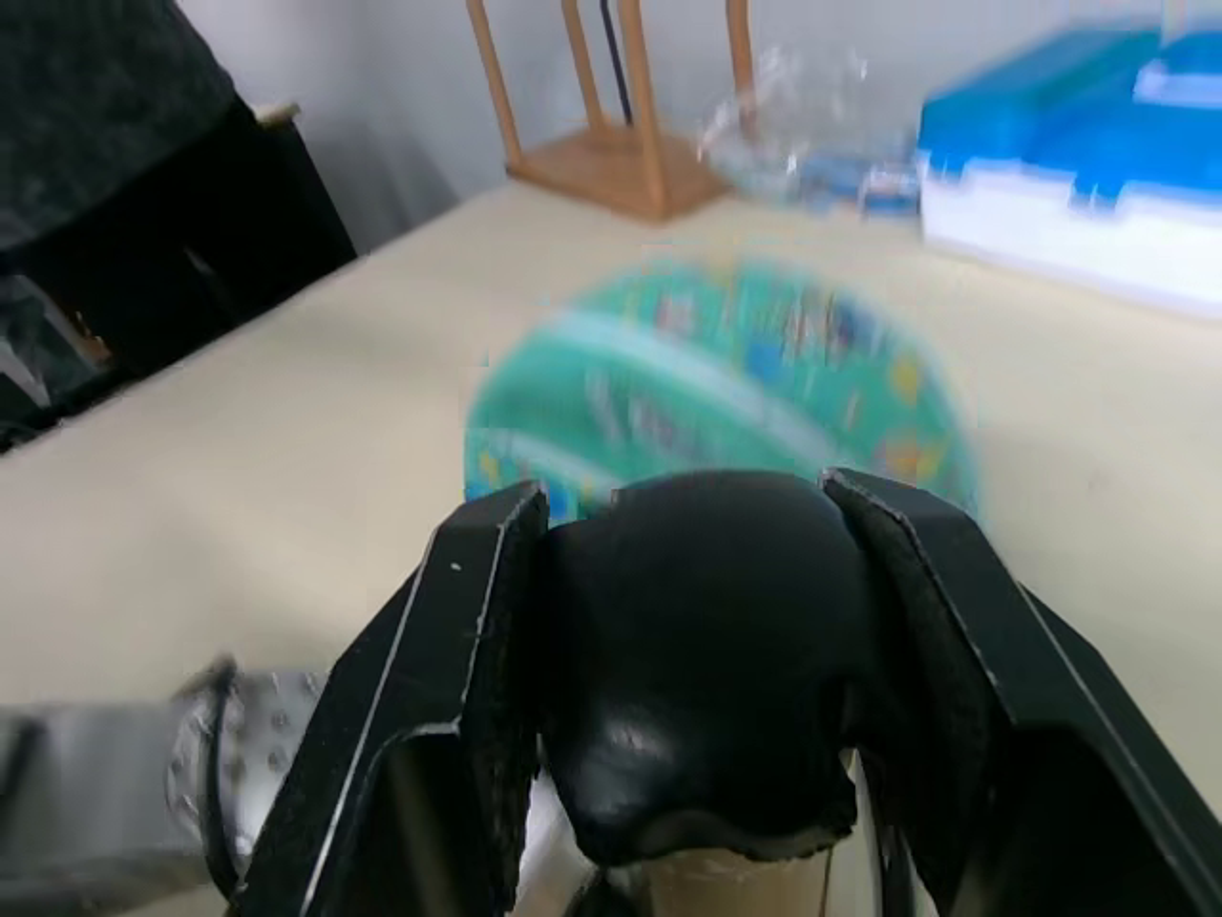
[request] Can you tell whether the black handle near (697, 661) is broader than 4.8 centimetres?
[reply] No.
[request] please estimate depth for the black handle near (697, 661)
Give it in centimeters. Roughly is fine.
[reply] 7
